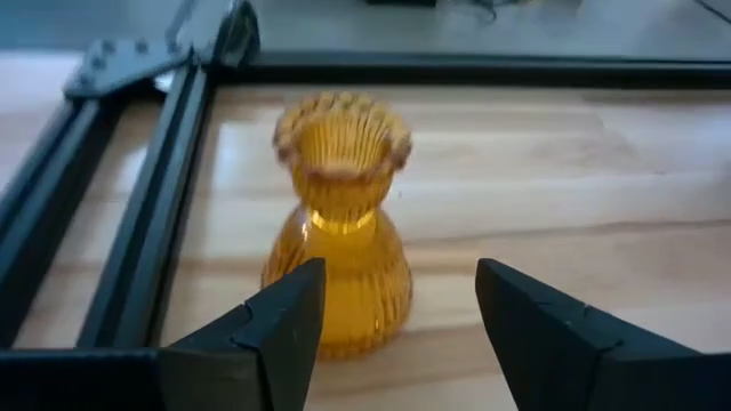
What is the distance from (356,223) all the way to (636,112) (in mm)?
283

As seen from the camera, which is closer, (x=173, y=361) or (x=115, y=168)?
(x=173, y=361)

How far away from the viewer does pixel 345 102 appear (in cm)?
10.9

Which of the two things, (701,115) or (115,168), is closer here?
(115,168)

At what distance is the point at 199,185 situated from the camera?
201 millimetres

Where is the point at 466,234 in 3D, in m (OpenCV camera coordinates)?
(0.052, 0.014, 0.197)

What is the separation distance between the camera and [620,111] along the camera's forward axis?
11.18 inches

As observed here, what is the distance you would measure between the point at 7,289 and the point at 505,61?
0.317 meters

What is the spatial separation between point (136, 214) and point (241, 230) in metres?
0.047

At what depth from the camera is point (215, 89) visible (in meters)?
0.250

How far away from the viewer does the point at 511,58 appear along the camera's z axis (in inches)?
11.21

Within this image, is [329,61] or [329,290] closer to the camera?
[329,290]

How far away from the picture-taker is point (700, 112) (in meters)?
0.294

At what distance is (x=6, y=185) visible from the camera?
0.176m

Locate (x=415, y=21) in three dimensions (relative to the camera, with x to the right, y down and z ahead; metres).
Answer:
(0.273, -1.109, 2.169)

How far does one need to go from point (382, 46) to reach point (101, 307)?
2.028 metres

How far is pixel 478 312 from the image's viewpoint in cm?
17.0

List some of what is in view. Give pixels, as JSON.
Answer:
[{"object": "amber glass cup", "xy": [339, 228]}]
